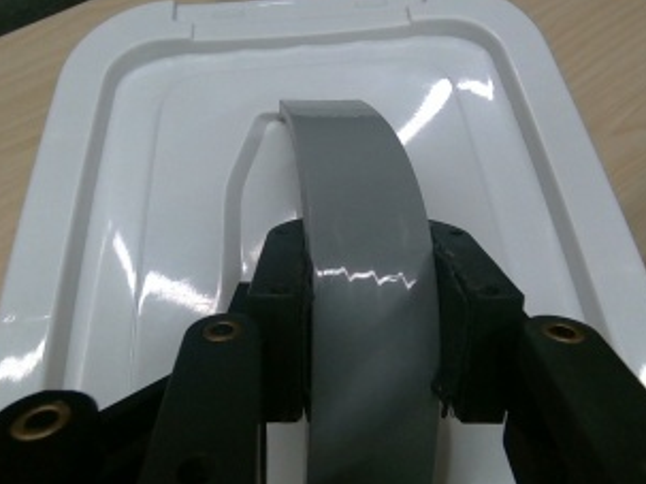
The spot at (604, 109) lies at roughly 33 centimeters from the camera.
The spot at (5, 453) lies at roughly 5 centimeters from the camera.
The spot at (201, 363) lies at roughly 6 centimeters from the camera.
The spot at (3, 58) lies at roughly 35 centimeters from the camera.
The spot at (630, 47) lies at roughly 35 centimeters from the camera.
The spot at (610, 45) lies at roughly 35 centimeters from the camera.
